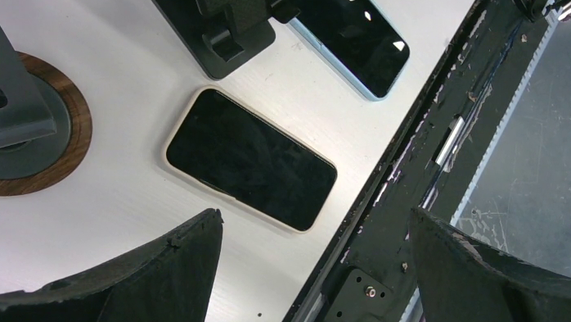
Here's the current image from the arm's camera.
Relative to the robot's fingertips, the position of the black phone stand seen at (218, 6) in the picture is higher.
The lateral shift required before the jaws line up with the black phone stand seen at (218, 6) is 5.8 centimetres to the left.
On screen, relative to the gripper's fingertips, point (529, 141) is higher.
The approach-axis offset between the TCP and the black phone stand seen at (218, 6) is 13.0 centimetres.
